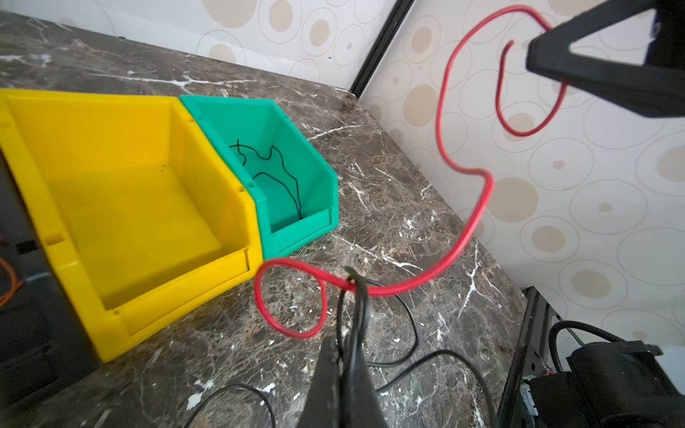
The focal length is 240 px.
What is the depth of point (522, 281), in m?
0.600
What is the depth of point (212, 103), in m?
0.265
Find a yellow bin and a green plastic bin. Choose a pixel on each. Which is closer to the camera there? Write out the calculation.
Yellow bin: pixel (143, 214), depth ~ 23.5 cm
Green plastic bin: pixel (284, 173), depth ~ 34.6 cm
Depths: 23.5 < 34.6
Closer to the camera: yellow bin
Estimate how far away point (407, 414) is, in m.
0.252
